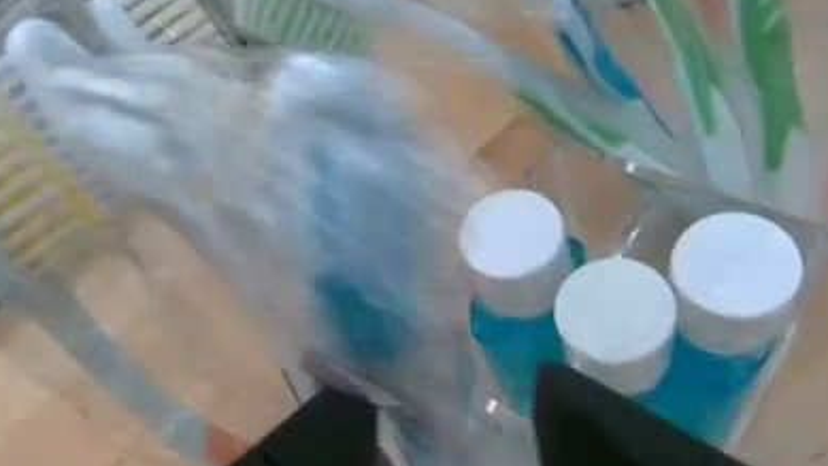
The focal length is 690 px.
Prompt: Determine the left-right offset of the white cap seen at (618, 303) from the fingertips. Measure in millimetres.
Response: 33 right

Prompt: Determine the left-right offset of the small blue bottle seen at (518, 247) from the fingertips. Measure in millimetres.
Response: 16 right

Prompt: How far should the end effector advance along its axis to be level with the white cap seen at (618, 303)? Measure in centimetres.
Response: 2.2

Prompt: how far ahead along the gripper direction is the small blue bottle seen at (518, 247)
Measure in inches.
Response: 1.4

